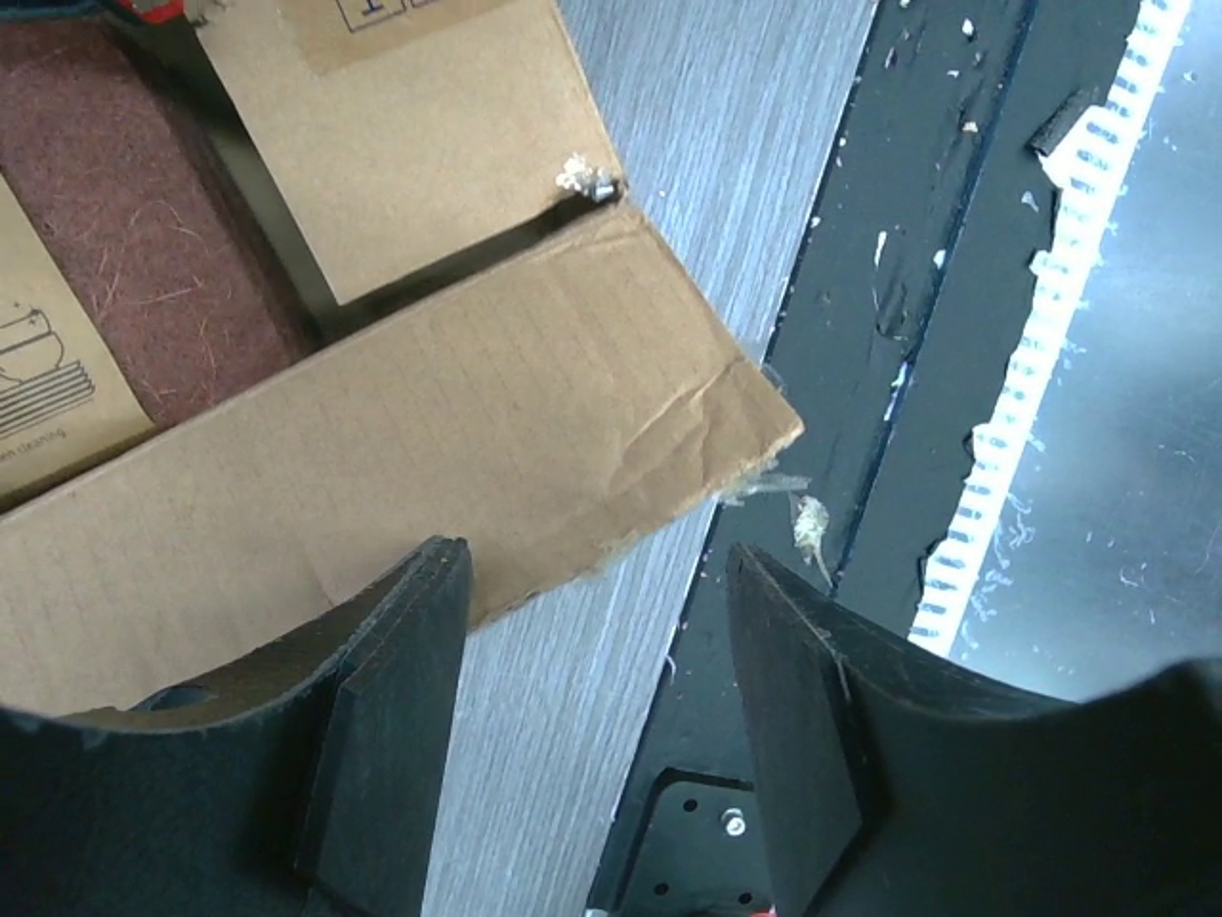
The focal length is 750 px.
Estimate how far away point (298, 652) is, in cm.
8.7
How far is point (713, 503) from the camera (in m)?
0.298
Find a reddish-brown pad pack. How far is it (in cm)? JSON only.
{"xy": [113, 251], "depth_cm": 18.4}
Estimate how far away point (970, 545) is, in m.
0.325
